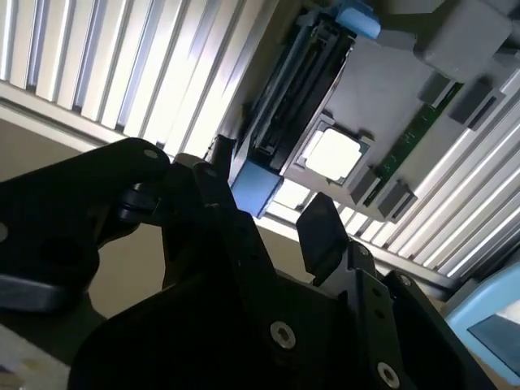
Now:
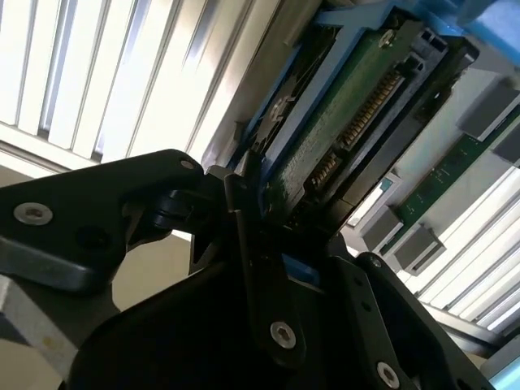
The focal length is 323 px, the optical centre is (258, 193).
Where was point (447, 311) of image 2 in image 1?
[412, 260]
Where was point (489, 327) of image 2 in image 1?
[448, 274]
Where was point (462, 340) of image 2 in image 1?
[425, 286]
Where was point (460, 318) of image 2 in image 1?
[423, 267]
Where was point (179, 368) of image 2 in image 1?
on the gripper
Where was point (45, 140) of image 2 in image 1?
[79, 114]
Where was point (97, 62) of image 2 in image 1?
[123, 49]
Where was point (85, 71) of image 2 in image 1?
[113, 56]
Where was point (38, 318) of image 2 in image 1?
on the gripper
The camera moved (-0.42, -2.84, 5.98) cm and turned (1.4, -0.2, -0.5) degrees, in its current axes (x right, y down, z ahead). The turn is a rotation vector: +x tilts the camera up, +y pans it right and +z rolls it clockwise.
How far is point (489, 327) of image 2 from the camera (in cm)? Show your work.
Match in image 1: (448, 274)
Lens distortion: small
With the camera's turn undone = (448, 274) rotated by (-1.4, 0.2, 0.5) degrees = (450, 284)
Parallax in y = 284 - 327 = -43 px
Pixels from centre = 284 - 193 = 91 px
Depth = (focal length * move down - pixels from centre * move ahead) / parallax = (323 * (-2.84) - 91 * 5.98) / (-43) = (-917.32 - 544.18) / (-43) = -1461.5 / (-43) = 34.0 cm
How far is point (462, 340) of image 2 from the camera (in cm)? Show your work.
Match in image 1: (425, 286)
Lens distortion: small
With the camera's turn undone = (425, 286) rotated by (-1.4, 0.2, 0.5) degrees = (427, 296)
Parallax in y = 296 - 340 = -44 px
Pixels from centre = 296 - 193 = 103 px
Depth = (focal length * move down - pixels from centre * move ahead) / parallax = (323 * (-2.84) - 103 * 5.98) / (-44) = (-917.32 - 615.94) / (-44) = -1533.26 / (-44) = 34.8 cm
